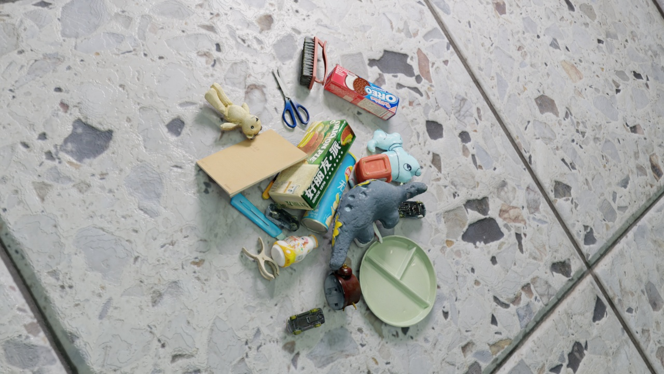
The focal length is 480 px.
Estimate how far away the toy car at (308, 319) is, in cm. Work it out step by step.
Edges: (286, 328), (323, 315)
Physical span parallel to the image plane ≈ 8.8 cm
Span in pixels = √((323 − 286)² + (328 − 315)²) = 39 px
Distance = focal length × physical span ÷ span in pixels = 480 × 8.8 ÷ 39 = 108.3 cm
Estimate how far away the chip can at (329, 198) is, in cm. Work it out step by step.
Edges: (353, 154), (311, 230)
Physical span parallel to the image plane ≈ 21.5 cm
Span in pixels = √((353 − 311)² + (230 − 154)²) = 87 px
Distance = focal length × physical span ÷ span in pixels = 480 × 21.5 ÷ 87 = 118.6 cm
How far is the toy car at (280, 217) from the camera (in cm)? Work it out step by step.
Edges: (267, 207), (297, 230)
Physical span parallel to the image plane ≈ 8.8 cm
Span in pixels = √((297 − 267)² + (230 − 207)²) = 38 px
Distance = focal length × physical span ÷ span in pixels = 480 × 8.8 ÷ 38 = 111.2 cm
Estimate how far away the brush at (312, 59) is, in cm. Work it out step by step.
Edges: (315, 36), (309, 90)
Physical span parallel to the image plane ≈ 14.4 cm
Span in pixels = √((315 − 309)² + (90 − 36)²) = 54 px
Distance = focal length × physical span ÷ span in pixels = 480 × 14.4 ÷ 54 = 128.0 cm
